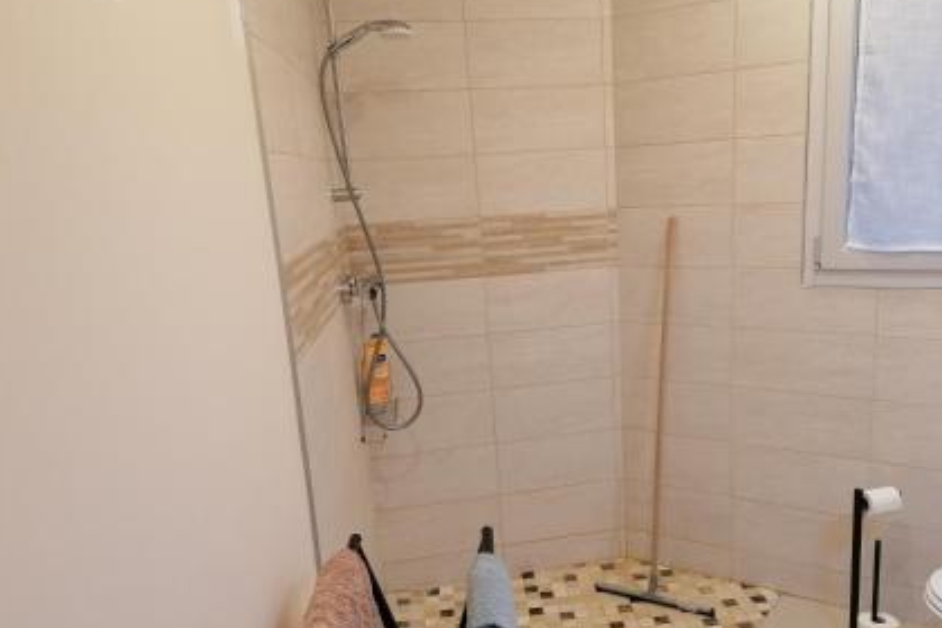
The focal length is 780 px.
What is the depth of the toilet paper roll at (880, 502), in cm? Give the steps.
Edge pixels: (863, 497), (902, 497)
Actual span ≈ 11.4 cm
Span in pixels = 902 − 863 = 39 px
Distance = focal length × actual span / span in pixels = 780 × 11.4 / 39 = 228.0 cm
